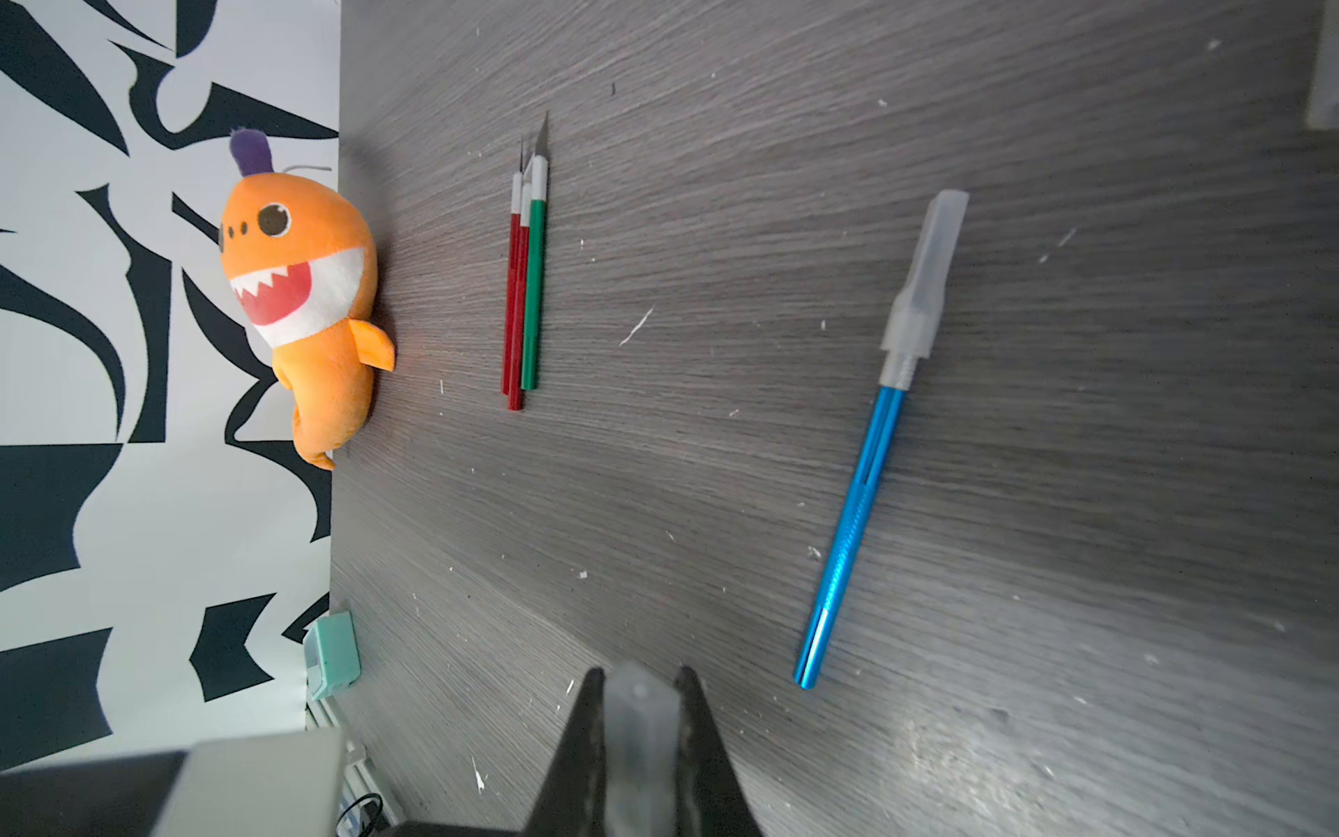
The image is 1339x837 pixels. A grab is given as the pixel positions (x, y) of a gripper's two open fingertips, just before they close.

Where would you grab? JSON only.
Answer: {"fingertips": [[804, 468], [939, 513]]}

